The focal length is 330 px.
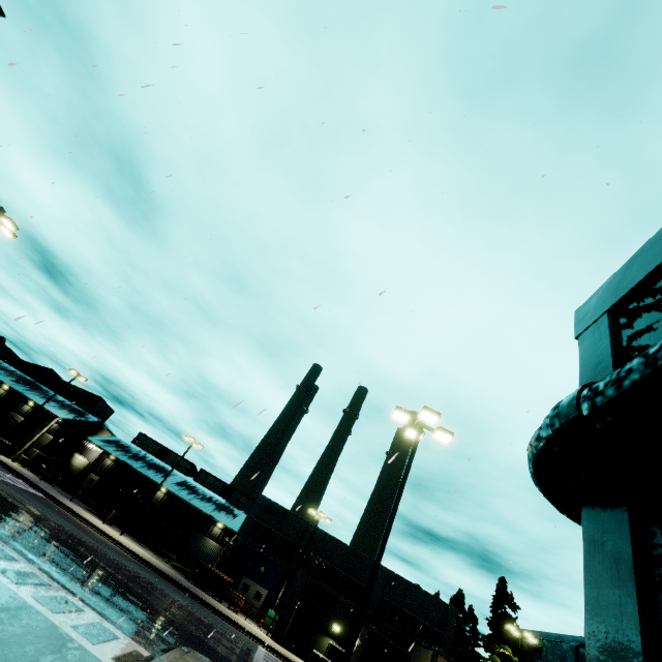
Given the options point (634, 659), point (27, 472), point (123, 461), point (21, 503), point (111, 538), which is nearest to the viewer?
point (634, 659)

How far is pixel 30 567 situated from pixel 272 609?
99.6 ft

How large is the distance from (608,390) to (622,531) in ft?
6.59

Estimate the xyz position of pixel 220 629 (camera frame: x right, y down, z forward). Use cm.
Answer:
(-666, 1805, 2002)

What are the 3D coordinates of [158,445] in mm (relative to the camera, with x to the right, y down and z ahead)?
(-27333, 18140, 52531)

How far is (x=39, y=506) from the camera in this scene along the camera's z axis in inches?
851

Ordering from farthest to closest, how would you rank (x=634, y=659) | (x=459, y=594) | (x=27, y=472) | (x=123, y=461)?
1. (x=459, y=594)
2. (x=123, y=461)
3. (x=27, y=472)
4. (x=634, y=659)

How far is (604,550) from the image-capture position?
471cm

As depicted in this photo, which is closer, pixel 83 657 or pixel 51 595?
pixel 83 657

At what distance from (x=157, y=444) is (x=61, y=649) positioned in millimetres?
51317

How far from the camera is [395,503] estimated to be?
37.4 feet

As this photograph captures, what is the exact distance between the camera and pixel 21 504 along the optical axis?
18750 millimetres

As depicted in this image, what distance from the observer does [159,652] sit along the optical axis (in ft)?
34.1

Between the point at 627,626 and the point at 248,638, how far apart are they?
2750 cm

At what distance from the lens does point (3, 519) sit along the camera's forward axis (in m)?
13.9

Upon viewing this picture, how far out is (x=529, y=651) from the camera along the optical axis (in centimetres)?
4569

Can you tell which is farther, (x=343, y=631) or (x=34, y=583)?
(x=343, y=631)

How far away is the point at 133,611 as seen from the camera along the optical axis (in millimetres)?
12938

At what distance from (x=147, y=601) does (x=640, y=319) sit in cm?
2170

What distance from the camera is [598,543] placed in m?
4.87

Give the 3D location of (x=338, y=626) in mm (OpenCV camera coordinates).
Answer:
(651, 24800, 27797)

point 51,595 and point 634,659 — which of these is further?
point 51,595

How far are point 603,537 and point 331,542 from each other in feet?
131
